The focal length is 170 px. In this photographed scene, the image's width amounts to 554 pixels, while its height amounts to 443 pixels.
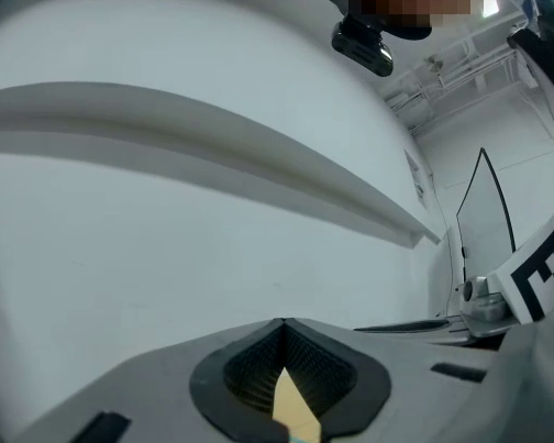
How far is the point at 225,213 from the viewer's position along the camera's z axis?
1.659 ft

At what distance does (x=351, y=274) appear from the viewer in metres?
0.713

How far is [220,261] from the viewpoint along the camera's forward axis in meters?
0.456

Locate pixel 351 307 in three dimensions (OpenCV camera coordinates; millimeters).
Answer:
(341, 389, 658)

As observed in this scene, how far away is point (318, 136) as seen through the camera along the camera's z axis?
56.8 centimetres

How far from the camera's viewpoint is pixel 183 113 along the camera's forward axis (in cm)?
39.9

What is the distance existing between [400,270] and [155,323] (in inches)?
55.00

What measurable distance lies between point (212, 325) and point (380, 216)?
1.105 meters

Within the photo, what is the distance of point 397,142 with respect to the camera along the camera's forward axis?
122.9 centimetres

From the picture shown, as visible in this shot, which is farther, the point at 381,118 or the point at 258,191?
the point at 381,118

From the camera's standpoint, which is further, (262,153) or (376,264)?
(376,264)

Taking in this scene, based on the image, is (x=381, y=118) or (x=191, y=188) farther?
(x=381, y=118)

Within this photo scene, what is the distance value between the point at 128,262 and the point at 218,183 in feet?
1.140

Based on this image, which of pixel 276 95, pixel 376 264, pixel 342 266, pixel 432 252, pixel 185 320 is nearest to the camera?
pixel 185 320

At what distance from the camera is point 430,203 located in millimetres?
1429

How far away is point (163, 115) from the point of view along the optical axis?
1.296 ft

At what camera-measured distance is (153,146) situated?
0.439 m

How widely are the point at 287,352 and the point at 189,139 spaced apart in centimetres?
62.0

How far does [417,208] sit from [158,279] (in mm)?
1544

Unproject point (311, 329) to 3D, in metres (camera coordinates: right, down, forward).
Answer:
(0.020, 0.062, 0.083)

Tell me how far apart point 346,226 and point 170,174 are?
0.761 meters

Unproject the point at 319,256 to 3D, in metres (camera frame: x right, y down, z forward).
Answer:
(0.171, 0.140, 0.643)

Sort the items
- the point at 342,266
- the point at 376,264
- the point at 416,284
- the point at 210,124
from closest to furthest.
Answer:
1. the point at 210,124
2. the point at 342,266
3. the point at 376,264
4. the point at 416,284
